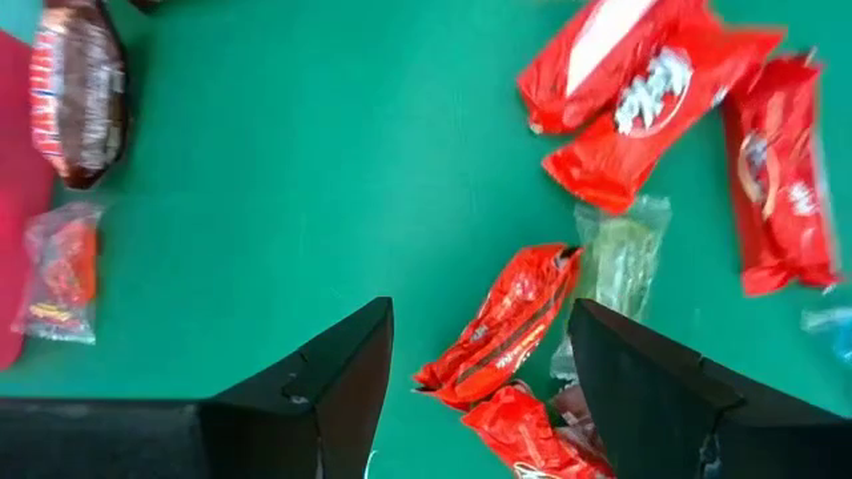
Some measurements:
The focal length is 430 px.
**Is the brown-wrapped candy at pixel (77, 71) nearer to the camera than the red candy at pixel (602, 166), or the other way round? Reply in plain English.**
The red candy at pixel (602, 166) and the brown-wrapped candy at pixel (77, 71) differ in depth, and the closer of them is the red candy.

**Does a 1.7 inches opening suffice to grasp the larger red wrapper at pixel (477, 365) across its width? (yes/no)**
yes

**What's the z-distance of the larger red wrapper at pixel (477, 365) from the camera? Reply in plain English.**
The distance from the camera to the larger red wrapper at pixel (477, 365) comes out to 6.8 inches.

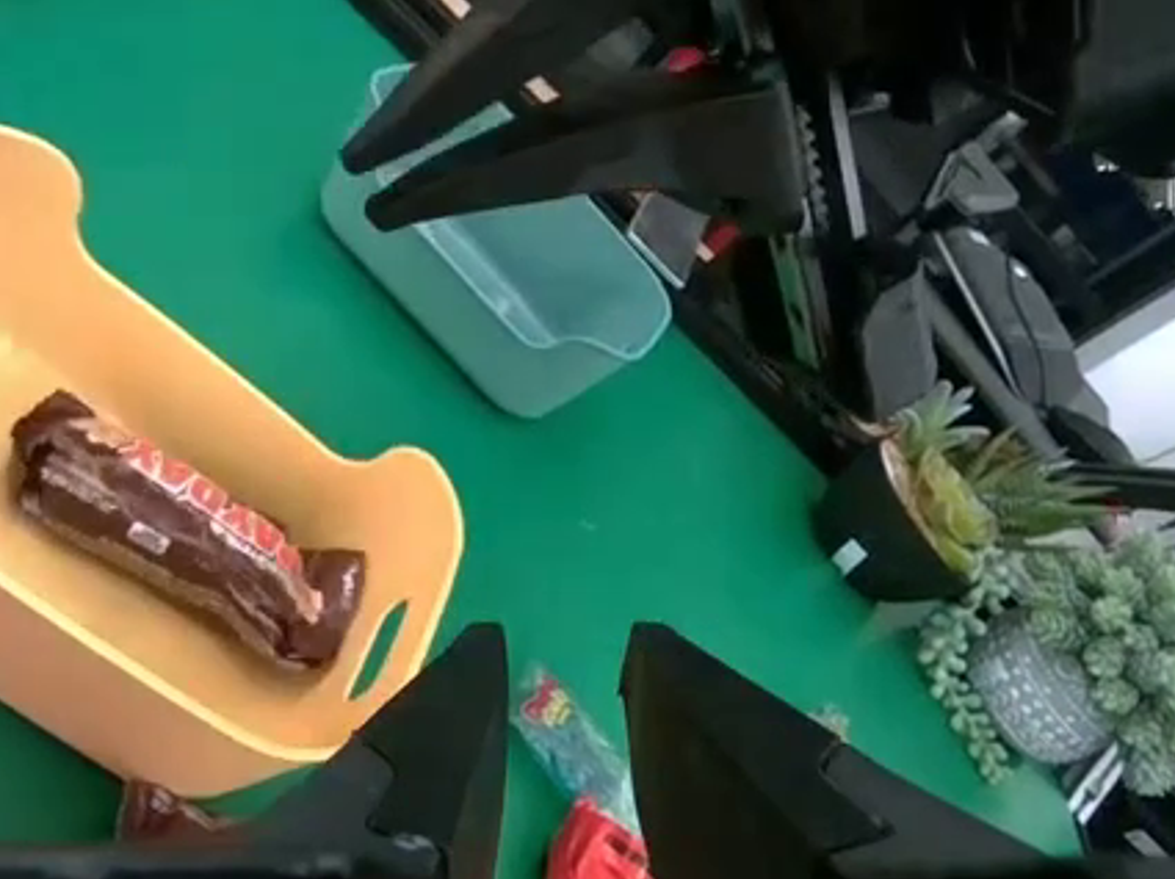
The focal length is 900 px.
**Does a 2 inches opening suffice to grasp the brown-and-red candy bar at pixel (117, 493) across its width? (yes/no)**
yes

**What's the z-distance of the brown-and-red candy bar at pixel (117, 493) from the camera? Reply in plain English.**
The distance from the camera to the brown-and-red candy bar at pixel (117, 493) comes out to 8.5 inches.

